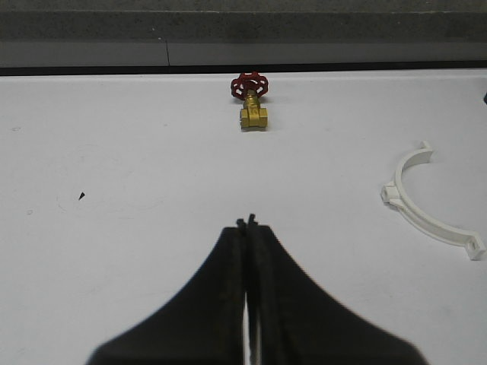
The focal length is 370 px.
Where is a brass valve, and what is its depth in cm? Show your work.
Pixel: (249, 87)
Opposite edges: (249, 73), (249, 128)
Span in pixels = 128 - 73 = 55 px
Physical span ≈ 7.5 cm
Depth = focal length · physical span / span in pixels = 370 · 7.5 / 55 = 50.5 cm
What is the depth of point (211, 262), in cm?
9.8
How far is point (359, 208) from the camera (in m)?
0.41
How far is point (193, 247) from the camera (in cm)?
36.7
